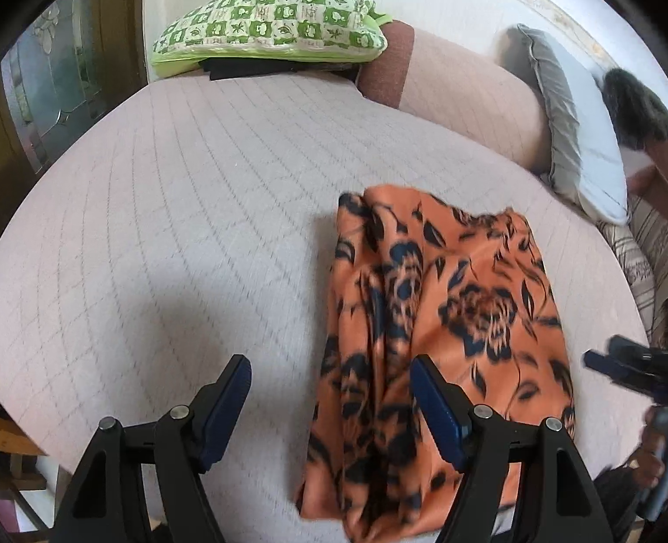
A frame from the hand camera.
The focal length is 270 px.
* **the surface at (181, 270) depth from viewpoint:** 0.188m
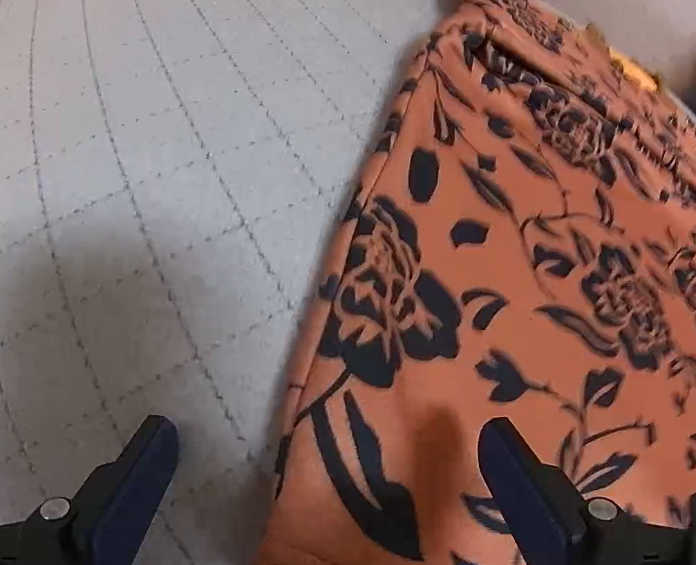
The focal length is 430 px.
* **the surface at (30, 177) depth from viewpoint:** 0.135m
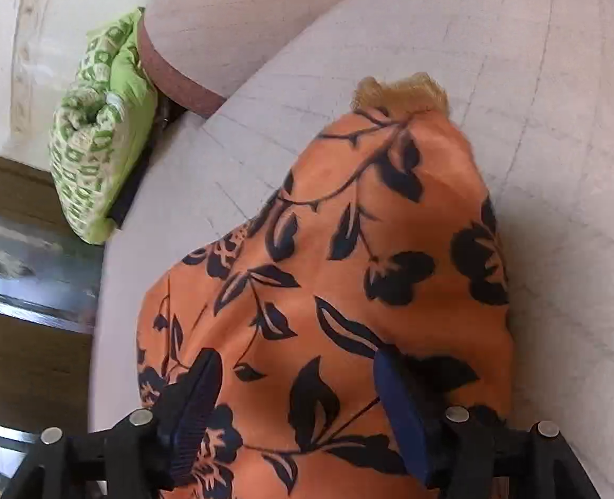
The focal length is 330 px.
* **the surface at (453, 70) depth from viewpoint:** 0.174m
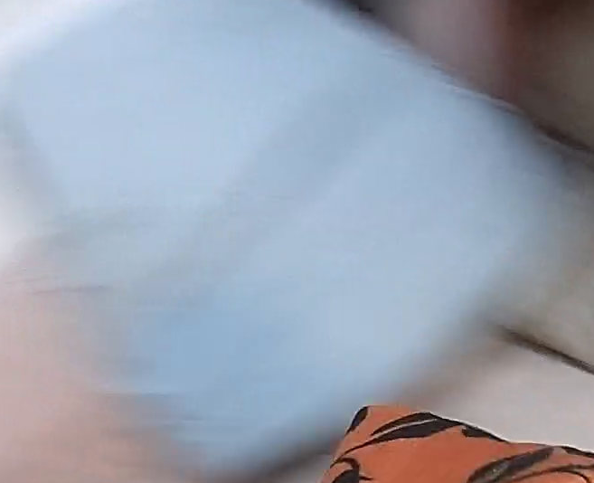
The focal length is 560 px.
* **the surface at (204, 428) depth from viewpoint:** 0.380m
